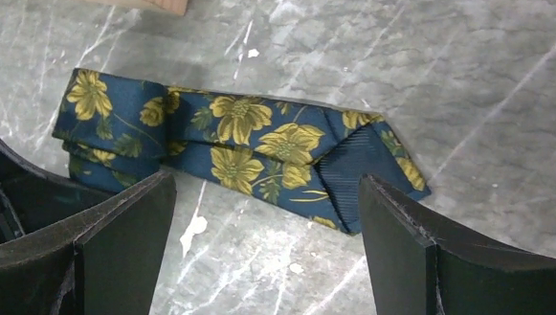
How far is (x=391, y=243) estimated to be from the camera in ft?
0.347

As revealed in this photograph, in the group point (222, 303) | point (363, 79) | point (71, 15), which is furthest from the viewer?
point (71, 15)

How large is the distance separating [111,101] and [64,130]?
0.048 meters

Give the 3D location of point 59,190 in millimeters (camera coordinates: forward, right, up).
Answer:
(275, -144, -21)

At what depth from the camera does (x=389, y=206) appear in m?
0.108

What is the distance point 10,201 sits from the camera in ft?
0.828

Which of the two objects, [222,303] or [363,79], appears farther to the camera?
[222,303]

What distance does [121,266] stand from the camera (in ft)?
0.338

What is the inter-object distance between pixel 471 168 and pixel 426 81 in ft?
0.171

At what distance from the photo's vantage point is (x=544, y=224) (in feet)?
0.655

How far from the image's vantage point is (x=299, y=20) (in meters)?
0.261

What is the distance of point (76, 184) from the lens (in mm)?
282

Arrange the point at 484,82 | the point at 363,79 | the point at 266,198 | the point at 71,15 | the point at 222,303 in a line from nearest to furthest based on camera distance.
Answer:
the point at 484,82
the point at 363,79
the point at 266,198
the point at 222,303
the point at 71,15

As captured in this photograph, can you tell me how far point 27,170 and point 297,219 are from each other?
17.0cm

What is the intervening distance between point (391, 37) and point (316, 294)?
15.8 centimetres

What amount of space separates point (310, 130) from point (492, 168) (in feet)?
0.320

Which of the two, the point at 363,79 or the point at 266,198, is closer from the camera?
the point at 363,79

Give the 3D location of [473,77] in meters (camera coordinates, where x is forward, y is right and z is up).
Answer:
(0.214, 0.102, 0.042)

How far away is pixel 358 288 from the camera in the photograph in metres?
0.243

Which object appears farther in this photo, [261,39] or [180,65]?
[180,65]

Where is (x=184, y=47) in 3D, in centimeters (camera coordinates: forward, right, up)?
(30.6, -7.0, 8.2)

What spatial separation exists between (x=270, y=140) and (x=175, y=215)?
0.106 m

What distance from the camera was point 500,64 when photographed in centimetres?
20.8
